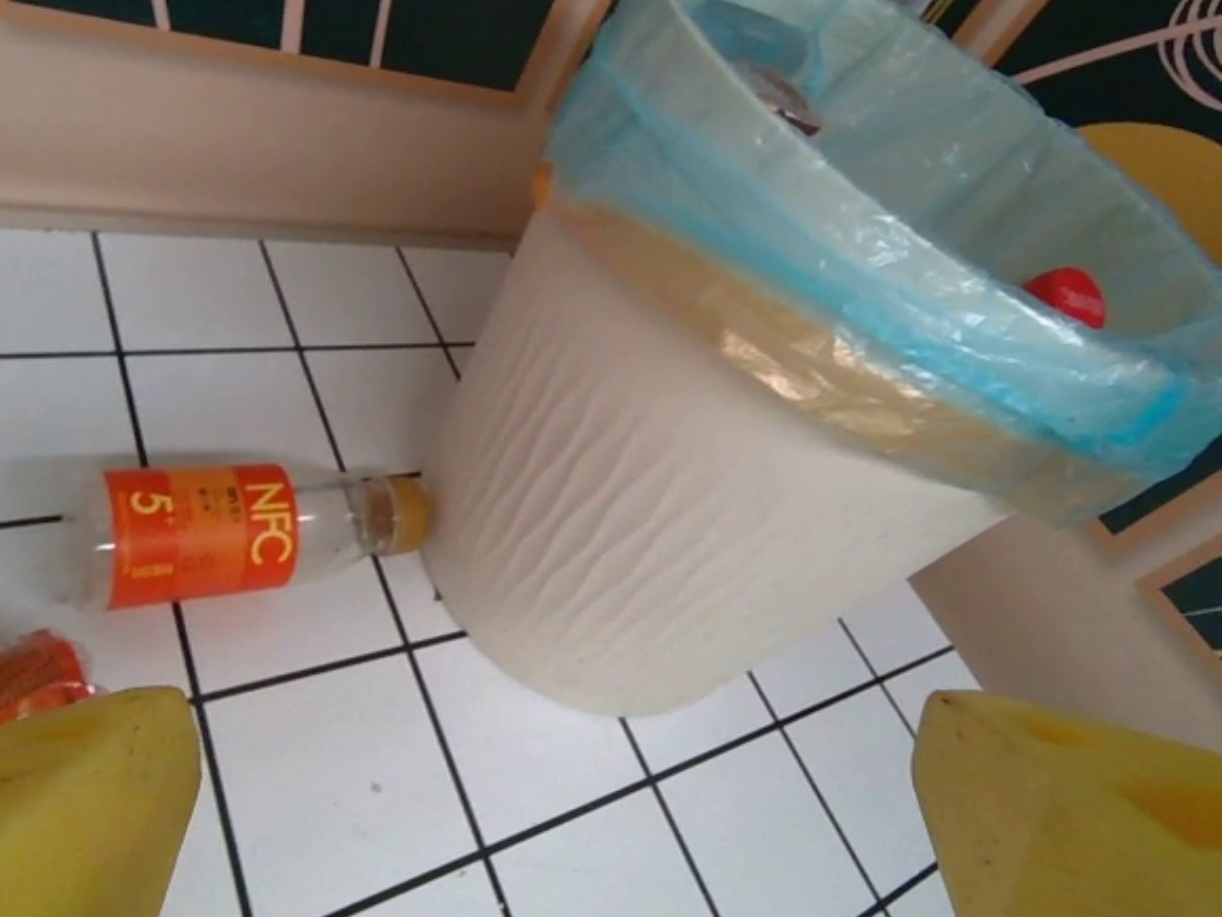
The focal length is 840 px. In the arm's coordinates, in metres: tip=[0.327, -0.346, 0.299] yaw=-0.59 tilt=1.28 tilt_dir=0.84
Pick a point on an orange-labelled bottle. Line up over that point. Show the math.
Orange-labelled bottle: pixel (230, 530)
Going straight down, the gripper lands: below the picture
Error right in the picture ≈ -0.039 m
Error up in the picture ≈ 0.174 m
Picture right, in the arm's axes = (cos(yaw), sin(yaw)) = (cos(-0.59), sin(-0.59)) = (0.831, -0.556)
Picture up, in the arm's axes = (-sin(yaw), cos(yaw)) = (0.556, 0.831)
Move = error right × picture right + error up × picture up = -0.039 × (0.831, -0.556) + 0.174 × (0.556, 0.831) = (0.064, 0.166) m
New position = tip + move = (0.327, -0.346) + (0.064, 0.166) = (0.391, -0.180) m
Length of the move = √(0.064² + 0.166²) = 0.178 m
Lined up before moving (within 0.02 m)? 0.178 ≥ 0.02, so no
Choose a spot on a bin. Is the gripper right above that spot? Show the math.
Bin: pixel (696, 509)
Going straight down, the gripper lands: below the picture
Error right in the picture ≈ 0.107 m
Error up in the picture ≈ 0.147 m
Picture right, in the arm's axes = (cos(yaw), sin(yaw)) = (cos(-0.59), sin(-0.59)) = (0.831, -0.556)
Picture up, in the arm's axes = (-sin(yaw), cos(yaw)) = (0.556, 0.831)
Move = error right × picture right + error up × picture up = 0.107 × (0.831, -0.556) + 0.147 × (0.556, 0.831) = (0.171, 0.063) m
New position = tip + move = (0.327, -0.346) + (0.171, 0.063) = (0.498, -0.283) m
Length of the move = √(0.171² + 0.063²) = 0.182 m
Lined up (within 0.02 m)? 0.182 ≥ 0.02, so no
